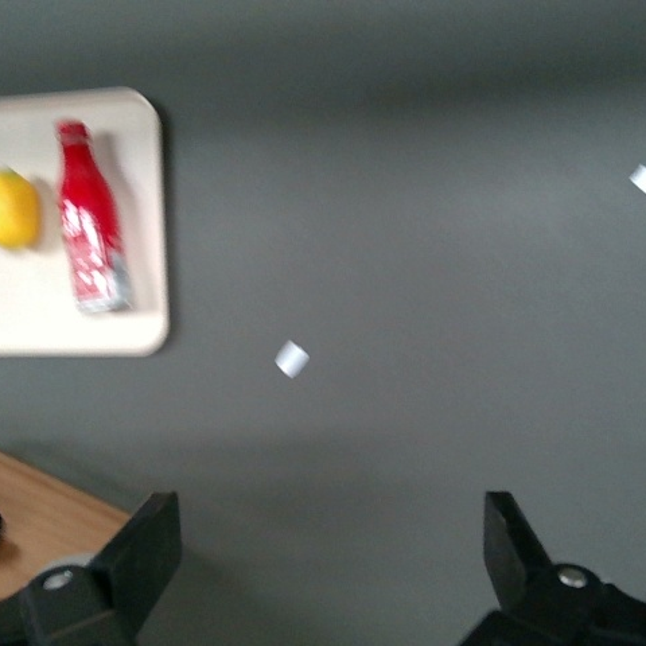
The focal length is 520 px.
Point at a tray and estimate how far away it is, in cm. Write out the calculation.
Position in the image: (45, 316)
Opposite edges: (44, 95), (46, 356)
Size in the image = √((46 - 44)² + (356 - 95)²) = 261 px
Real size ≈ 27.7 cm
Distance = focal length · real size / size in the image = 520 · 27.7 / 261 = 55.2 cm
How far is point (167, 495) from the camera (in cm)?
13.5
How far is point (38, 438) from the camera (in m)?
0.566
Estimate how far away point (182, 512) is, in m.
0.550
